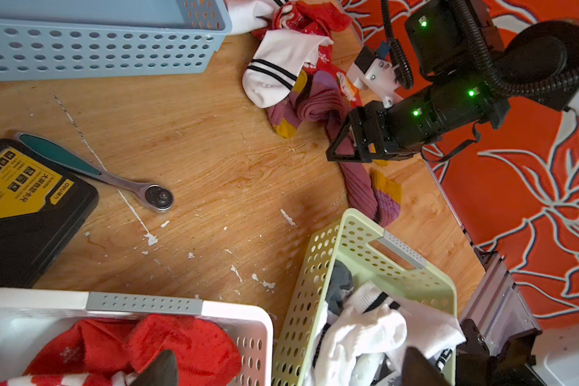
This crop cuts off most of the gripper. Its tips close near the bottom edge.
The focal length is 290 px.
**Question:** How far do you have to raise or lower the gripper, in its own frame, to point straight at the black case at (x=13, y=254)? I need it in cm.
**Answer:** Move the gripper 5.6 cm down.

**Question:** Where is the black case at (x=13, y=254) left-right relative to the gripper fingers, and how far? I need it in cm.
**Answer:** I'd say 21.8 cm to the left.

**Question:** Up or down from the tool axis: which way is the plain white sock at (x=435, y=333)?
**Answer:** Shift down.

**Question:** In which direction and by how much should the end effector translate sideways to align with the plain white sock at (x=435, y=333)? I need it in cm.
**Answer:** Looks like 16.8 cm to the right.

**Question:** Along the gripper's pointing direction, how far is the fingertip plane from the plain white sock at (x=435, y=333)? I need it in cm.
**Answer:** 16.9 cm in the pointing direction.

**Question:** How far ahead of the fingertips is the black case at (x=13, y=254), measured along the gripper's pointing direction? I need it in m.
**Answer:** Roughly 0.126 m.

